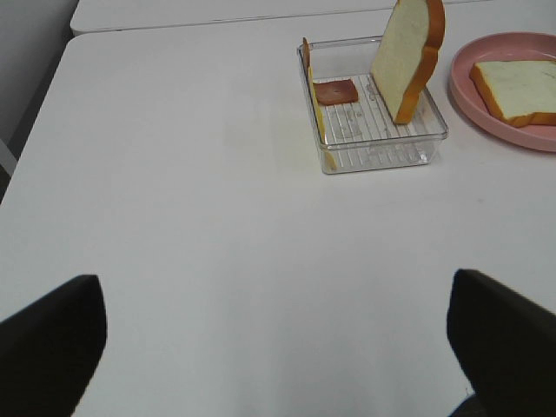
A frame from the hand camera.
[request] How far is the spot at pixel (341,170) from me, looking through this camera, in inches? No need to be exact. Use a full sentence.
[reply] Relative to the camera, the spot at pixel (341,170) sits at a depth of 18 in.
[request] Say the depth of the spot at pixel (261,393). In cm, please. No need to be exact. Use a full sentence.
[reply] The spot at pixel (261,393) lies at roughly 33 cm from the camera.
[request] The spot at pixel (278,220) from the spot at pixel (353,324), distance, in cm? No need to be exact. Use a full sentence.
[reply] The actual distance between the spot at pixel (278,220) and the spot at pixel (353,324) is close to 13 cm.
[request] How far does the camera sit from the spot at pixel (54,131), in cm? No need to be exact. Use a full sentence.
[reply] From the viewpoint of this photo, the spot at pixel (54,131) is 53 cm away.
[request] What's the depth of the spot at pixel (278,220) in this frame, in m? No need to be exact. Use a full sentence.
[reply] The estimated depth of the spot at pixel (278,220) from the camera is 0.43 m.
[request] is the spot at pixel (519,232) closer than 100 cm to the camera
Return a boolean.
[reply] true
